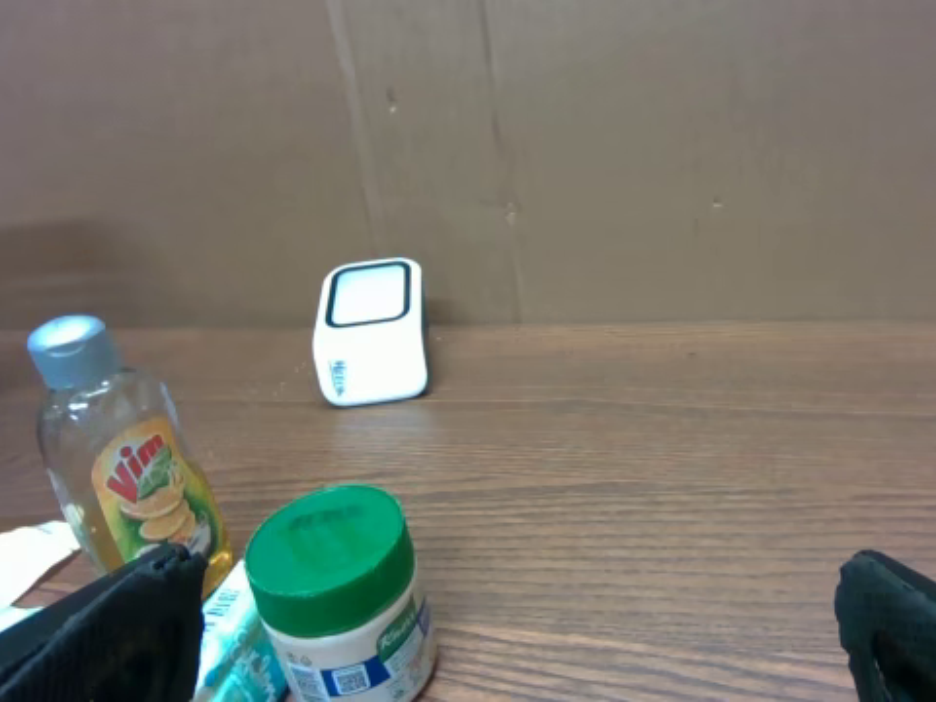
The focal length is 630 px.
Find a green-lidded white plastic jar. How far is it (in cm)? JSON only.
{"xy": [332, 558], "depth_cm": 25.1}
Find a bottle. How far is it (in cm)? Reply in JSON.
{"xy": [127, 478], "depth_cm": 30.6}
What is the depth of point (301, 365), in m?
0.620
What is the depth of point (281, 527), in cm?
27.1
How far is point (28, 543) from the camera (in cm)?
38.6
